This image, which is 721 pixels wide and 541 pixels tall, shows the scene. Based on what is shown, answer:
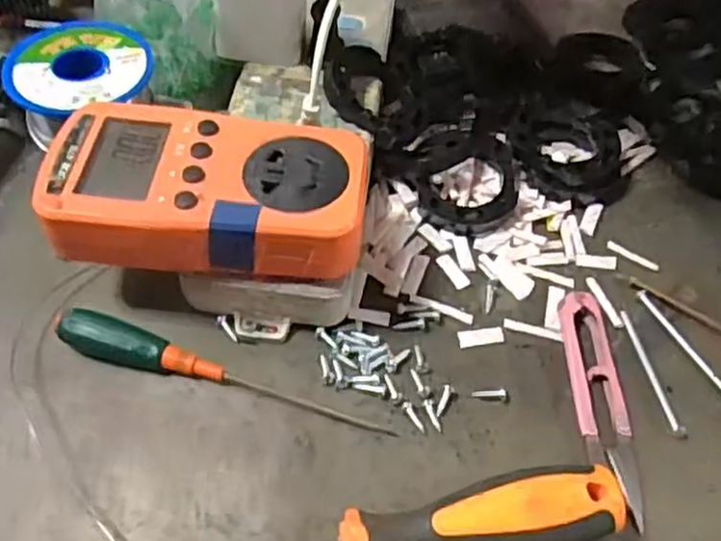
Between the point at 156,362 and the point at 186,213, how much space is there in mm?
68

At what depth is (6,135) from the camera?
0.373 m

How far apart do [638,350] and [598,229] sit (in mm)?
72

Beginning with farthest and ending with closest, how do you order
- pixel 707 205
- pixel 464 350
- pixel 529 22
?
1. pixel 529 22
2. pixel 707 205
3. pixel 464 350

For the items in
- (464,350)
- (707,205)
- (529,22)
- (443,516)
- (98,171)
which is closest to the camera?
(443,516)

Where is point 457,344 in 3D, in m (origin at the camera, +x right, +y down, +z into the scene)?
(0.044, 0.033, 0.319)

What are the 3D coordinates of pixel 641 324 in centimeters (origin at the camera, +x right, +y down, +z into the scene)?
(13.1, 2.5, 32.9)

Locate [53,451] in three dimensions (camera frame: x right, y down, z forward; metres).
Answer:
(-0.122, 0.072, 0.281)

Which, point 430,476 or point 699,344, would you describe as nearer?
point 430,476

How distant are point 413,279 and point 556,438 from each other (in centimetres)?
9.6

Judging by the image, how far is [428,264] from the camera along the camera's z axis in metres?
0.342

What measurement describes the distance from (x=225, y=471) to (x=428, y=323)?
109 millimetres

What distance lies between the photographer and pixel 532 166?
367 millimetres

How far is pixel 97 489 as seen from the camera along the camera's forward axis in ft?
0.896

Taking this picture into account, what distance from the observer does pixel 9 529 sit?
261 mm

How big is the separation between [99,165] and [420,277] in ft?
0.493

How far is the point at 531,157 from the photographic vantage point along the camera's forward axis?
0.367 metres

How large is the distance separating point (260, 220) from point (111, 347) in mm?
87

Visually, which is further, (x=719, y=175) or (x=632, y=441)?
(x=719, y=175)

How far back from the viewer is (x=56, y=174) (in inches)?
10.95

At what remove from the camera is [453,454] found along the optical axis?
0.288m

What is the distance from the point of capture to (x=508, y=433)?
11.59 inches

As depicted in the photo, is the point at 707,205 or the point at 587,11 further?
the point at 587,11
